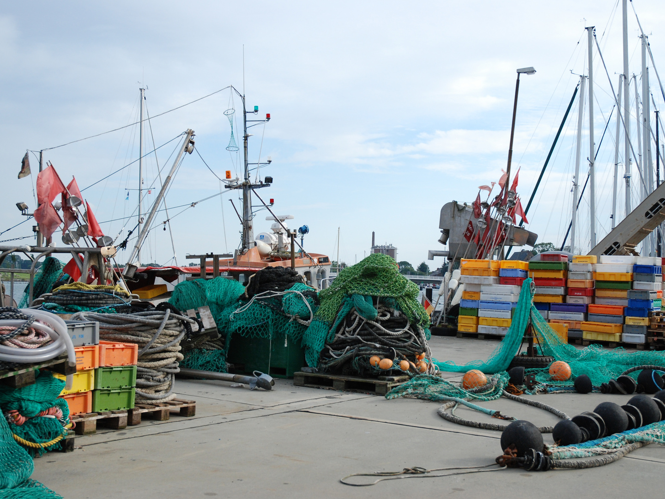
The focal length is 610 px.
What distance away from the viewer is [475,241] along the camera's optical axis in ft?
71.4

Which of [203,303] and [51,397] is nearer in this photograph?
[51,397]

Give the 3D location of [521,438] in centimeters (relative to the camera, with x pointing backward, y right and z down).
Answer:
(-472, 144, 144)

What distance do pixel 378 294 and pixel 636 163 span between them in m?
30.0

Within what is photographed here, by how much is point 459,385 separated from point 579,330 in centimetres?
807

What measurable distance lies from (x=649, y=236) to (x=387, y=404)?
33862mm

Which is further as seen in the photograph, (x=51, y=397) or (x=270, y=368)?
(x=270, y=368)

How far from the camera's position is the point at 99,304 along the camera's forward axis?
7.28 meters

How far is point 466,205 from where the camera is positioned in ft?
73.0

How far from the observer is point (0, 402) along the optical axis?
163 inches

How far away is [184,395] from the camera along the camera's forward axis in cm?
780

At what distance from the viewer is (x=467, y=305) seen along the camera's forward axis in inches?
663

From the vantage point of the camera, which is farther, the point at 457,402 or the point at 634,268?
the point at 634,268

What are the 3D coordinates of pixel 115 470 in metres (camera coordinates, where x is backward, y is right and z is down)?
(-4.48, -1.60, 1.63)

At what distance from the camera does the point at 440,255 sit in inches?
906

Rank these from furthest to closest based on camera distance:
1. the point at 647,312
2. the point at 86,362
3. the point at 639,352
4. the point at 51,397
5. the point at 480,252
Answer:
the point at 480,252 > the point at 647,312 > the point at 639,352 > the point at 86,362 > the point at 51,397

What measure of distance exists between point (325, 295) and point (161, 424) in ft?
12.0

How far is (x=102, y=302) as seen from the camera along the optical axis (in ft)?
23.9

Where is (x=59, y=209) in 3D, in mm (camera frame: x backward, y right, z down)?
(-12030, -5415, -792)

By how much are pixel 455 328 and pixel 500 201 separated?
5649mm

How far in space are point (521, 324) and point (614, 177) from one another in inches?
1204

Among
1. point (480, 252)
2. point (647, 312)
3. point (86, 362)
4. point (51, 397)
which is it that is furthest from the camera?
point (480, 252)

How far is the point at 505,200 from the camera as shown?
21.1 m
